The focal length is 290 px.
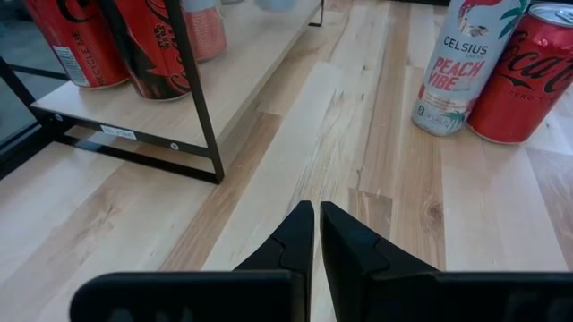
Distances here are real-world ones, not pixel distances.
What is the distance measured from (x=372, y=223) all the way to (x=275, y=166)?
10.5 centimetres

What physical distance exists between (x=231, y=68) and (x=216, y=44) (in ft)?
0.112

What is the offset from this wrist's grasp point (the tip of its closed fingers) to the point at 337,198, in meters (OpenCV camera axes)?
(0.033, 0.011, 0.150)

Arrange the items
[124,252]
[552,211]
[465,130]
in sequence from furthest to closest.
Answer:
1. [465,130]
2. [552,211]
3. [124,252]

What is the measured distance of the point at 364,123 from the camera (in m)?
0.333

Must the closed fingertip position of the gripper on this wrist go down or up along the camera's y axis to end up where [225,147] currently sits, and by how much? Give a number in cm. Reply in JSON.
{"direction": "up", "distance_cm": 3.7}

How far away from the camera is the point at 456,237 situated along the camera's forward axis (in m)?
0.233

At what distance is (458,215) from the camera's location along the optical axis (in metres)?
0.248

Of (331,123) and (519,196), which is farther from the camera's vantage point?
(331,123)

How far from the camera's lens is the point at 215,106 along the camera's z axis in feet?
0.912

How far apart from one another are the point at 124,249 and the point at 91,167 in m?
0.110

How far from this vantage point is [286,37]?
0.390 m

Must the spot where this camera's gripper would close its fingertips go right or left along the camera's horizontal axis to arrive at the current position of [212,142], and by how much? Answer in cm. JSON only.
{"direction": "left", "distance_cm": 7.2}

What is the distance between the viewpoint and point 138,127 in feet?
0.827

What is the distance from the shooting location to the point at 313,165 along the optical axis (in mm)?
287

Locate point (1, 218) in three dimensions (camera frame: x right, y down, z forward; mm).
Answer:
(-243, 46, 243)

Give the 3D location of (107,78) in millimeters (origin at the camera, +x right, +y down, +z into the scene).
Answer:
(-176, -84, 279)

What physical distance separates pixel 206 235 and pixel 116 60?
0.624ft

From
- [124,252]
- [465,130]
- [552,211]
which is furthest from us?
[465,130]

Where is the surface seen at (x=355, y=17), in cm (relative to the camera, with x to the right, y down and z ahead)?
(12.9, -28.4, 55.7)

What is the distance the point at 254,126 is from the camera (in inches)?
12.91

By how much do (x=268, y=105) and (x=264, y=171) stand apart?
109 mm

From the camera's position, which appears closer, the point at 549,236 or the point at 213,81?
the point at 549,236

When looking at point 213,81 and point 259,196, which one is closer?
point 259,196

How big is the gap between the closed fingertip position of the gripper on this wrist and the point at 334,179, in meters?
0.169

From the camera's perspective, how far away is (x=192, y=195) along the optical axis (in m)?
0.261

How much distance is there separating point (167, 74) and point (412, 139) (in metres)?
0.256
